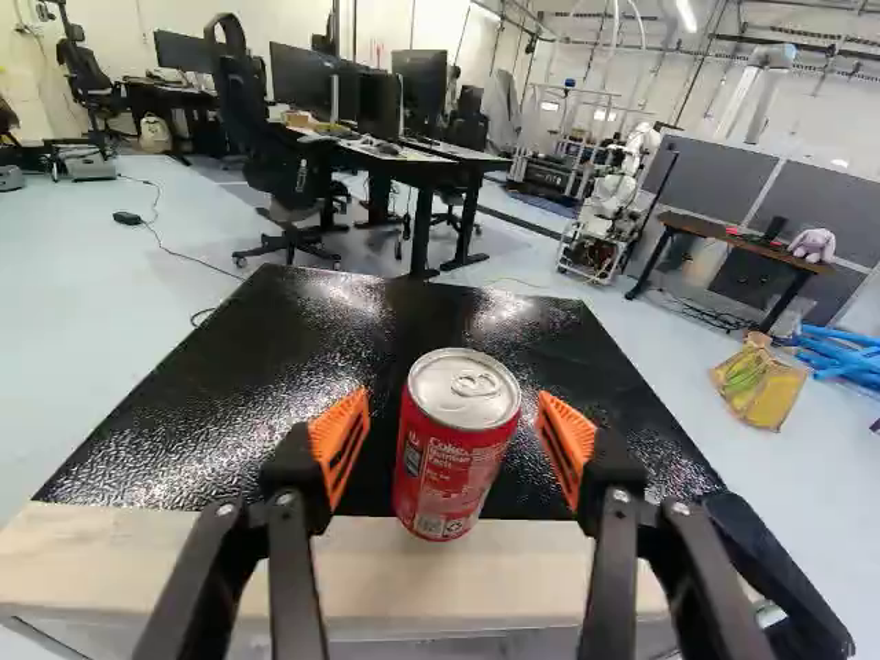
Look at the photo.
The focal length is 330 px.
required jaw opening for the red can near (454,475) = 51 mm
viewer distance to the red can near (454,475) = 151 mm
